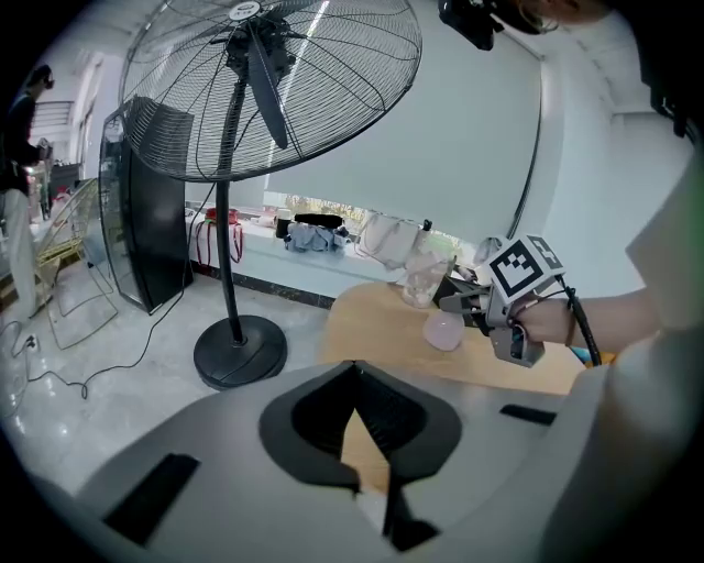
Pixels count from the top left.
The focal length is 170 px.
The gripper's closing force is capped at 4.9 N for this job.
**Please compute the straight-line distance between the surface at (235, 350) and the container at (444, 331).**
~731 mm

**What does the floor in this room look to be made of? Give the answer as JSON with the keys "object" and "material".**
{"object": "floor", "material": "polished stone or glossy tile"}

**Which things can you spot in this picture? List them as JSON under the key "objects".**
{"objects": ["standing fan", "table", "pinkish rounded object", "clear container", "gripper with a black-and-white marker cube", "arm", "person in the background", "yellow wire-frame chair", "black cabinet-like object", "window blind", "cloth items on the ledge", "power cable"]}

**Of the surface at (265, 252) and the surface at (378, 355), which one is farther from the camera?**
the surface at (265, 252)

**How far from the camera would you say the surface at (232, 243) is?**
~848 mm

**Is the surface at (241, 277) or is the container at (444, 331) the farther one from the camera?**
the surface at (241, 277)

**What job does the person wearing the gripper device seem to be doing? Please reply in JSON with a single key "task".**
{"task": "handling cup-like items on a table with a hand-worn gripper"}

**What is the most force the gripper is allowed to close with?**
The gripper's closing force is capped at 4.9 N.

